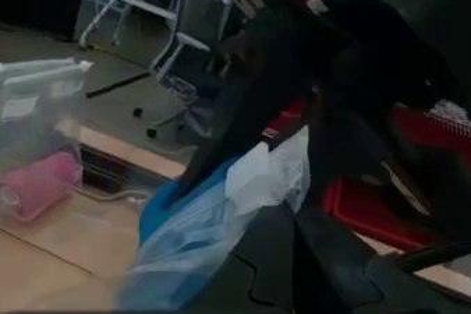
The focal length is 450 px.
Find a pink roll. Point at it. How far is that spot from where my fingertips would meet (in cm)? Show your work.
Where the fingertips would meet: pixel (290, 218), depth ≈ 11.0 cm
Pink roll: pixel (38, 186), depth ≈ 47.6 cm
Forward = object depth - fingertip depth = 47.6 - 11.0 = 36.6 cm
Right of the fingertips ≈ -23.3 cm
Down from the fingertips ≈ 3.1 cm
Total distance = sqrt(forward^2 + right^2 + down^2) = sqrt(36.6^2 + (-23.3)^2 + 3.1^2) = 43.5 cm
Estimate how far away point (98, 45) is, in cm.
470.0
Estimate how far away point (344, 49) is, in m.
0.171
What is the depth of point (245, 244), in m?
0.077
